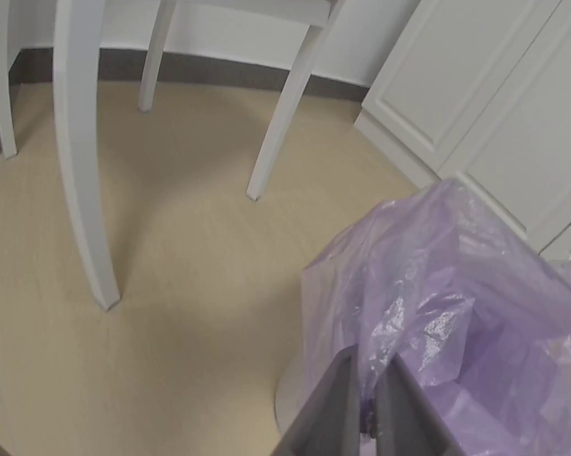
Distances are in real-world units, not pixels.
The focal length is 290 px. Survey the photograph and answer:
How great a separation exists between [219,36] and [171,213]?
0.59 metres

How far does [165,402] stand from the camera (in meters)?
0.31

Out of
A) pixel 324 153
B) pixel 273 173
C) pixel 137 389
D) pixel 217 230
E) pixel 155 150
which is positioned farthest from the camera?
pixel 324 153

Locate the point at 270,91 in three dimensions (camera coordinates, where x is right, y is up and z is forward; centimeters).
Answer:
(-7.1, 49.2, 99.7)

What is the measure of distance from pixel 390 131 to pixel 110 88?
2.883ft

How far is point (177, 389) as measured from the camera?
0.33 m

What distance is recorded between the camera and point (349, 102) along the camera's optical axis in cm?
124.3

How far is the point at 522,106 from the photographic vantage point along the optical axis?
55.3 centimetres

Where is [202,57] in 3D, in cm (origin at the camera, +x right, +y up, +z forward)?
(-27.2, 49.6, 78.4)

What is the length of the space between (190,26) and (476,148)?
0.90 metres

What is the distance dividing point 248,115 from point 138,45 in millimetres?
369

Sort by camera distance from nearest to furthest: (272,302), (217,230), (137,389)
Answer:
1. (137,389)
2. (272,302)
3. (217,230)

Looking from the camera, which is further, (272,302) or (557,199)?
(557,199)

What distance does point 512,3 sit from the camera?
18.87 inches

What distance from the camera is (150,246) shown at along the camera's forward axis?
17.63 inches

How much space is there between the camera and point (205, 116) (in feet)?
2.45

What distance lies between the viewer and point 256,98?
0.93m

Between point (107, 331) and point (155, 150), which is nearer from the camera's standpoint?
point (107, 331)

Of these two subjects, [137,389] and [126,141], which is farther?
[126,141]

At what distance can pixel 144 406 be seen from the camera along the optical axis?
303 millimetres

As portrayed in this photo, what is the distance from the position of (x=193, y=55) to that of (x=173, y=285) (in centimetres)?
68.3

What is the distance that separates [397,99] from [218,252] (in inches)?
30.72

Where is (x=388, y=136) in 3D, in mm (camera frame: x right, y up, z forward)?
(360, 326, 945)
